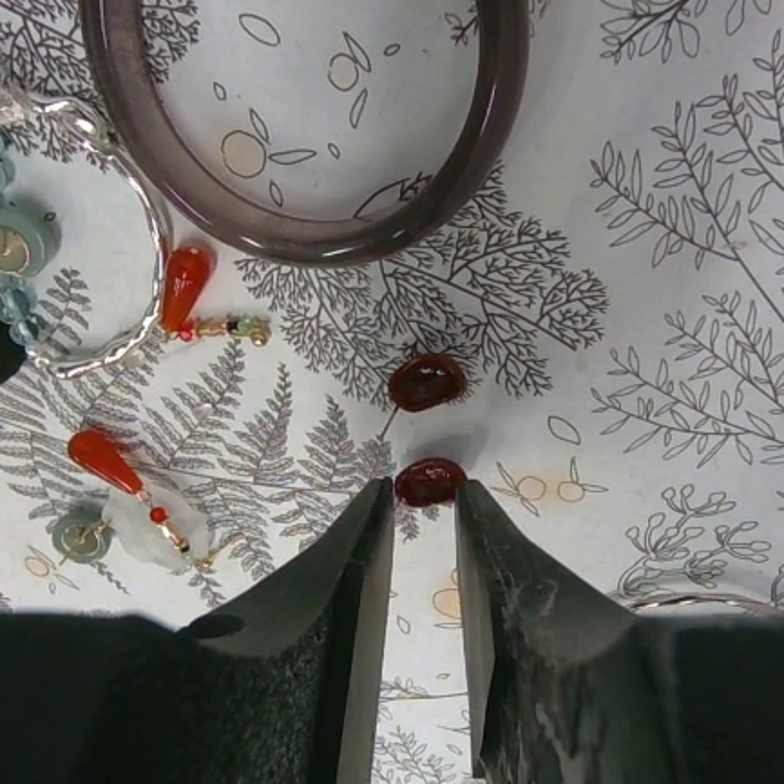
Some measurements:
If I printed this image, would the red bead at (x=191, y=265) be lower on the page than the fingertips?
no
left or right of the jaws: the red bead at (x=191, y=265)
left
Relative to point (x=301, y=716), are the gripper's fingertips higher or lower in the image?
higher
